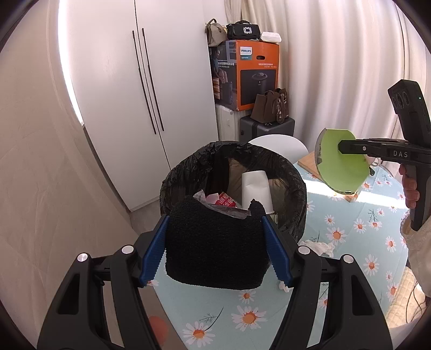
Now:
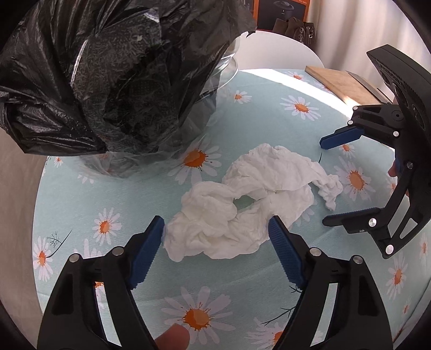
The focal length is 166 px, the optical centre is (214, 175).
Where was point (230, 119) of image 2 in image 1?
hidden
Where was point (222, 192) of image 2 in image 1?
hidden
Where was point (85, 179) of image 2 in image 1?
hidden
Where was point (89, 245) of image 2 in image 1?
[241, 307]
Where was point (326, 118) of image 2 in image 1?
[318, 205]
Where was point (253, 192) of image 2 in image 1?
hidden
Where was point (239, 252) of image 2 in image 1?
hidden
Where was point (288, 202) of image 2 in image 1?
hidden
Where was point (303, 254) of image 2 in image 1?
on the gripper
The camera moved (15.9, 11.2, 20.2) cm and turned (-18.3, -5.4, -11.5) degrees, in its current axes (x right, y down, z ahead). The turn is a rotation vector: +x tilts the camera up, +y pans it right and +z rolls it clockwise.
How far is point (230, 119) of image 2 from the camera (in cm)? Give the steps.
In image 1: hidden, so can't triangulate
Estimated depth ≈ 20.0 cm
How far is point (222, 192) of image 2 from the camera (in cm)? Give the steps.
In image 1: hidden, so can't triangulate
Estimated depth ≈ 11.4 cm
